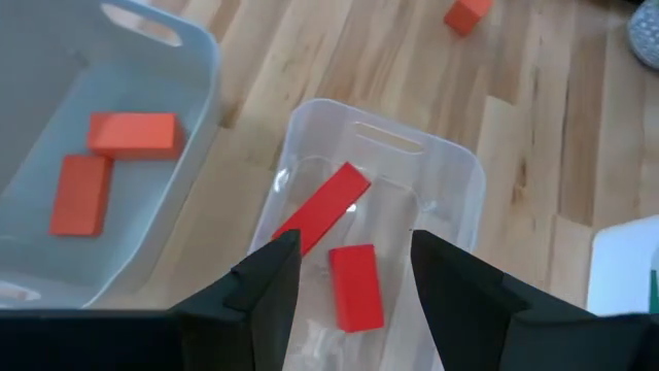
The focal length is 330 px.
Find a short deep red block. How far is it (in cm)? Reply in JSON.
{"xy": [357, 287], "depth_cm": 24.7}
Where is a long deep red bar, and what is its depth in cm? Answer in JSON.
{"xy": [320, 209], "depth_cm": 26.9}
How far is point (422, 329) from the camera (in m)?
0.280
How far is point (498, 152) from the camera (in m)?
0.335
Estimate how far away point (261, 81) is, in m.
0.312
